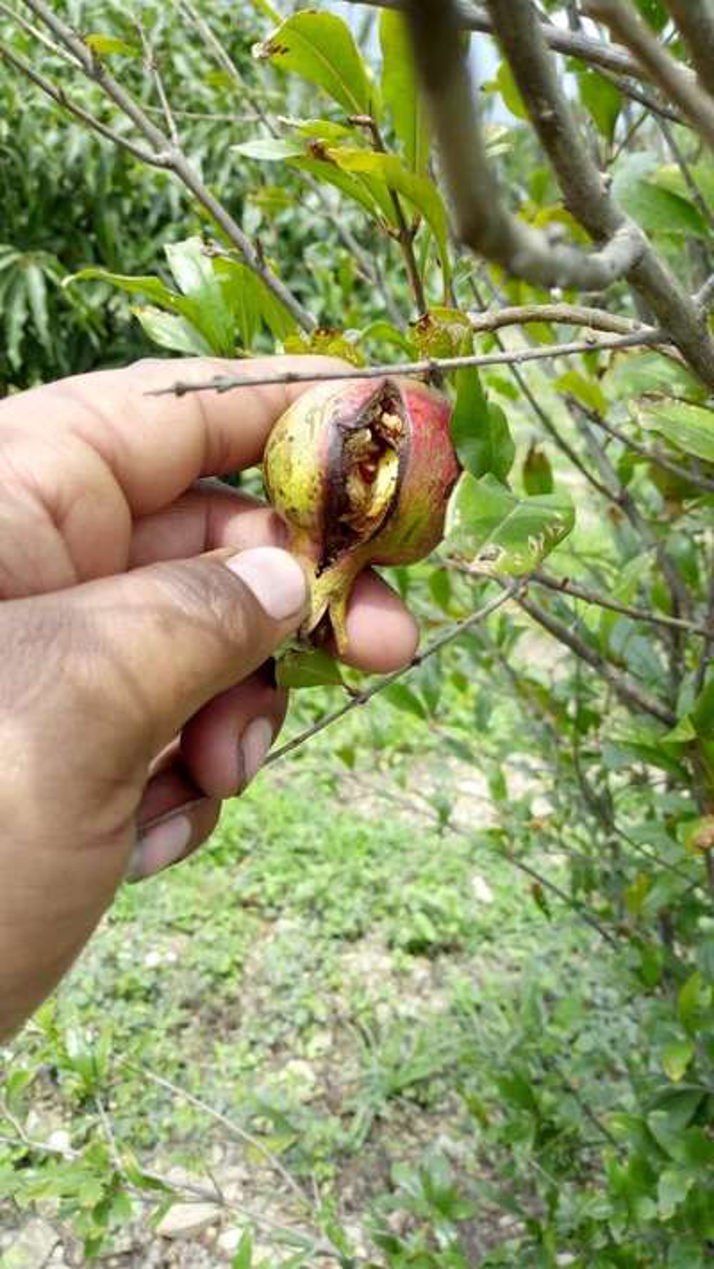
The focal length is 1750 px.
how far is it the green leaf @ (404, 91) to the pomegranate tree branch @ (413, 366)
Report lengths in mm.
85
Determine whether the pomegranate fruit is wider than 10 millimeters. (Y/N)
Y.
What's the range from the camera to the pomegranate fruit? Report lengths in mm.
345
